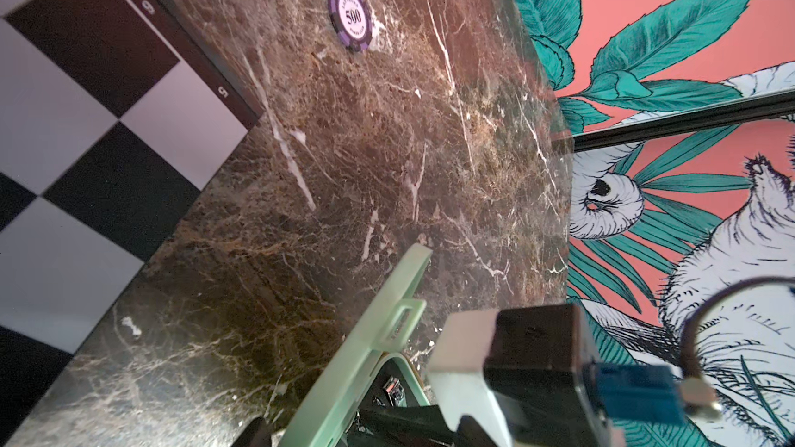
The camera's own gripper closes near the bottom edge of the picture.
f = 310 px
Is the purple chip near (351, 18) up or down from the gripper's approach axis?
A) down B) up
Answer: B)
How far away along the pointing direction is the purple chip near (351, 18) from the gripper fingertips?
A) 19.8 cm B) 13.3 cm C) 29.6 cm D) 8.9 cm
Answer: A)
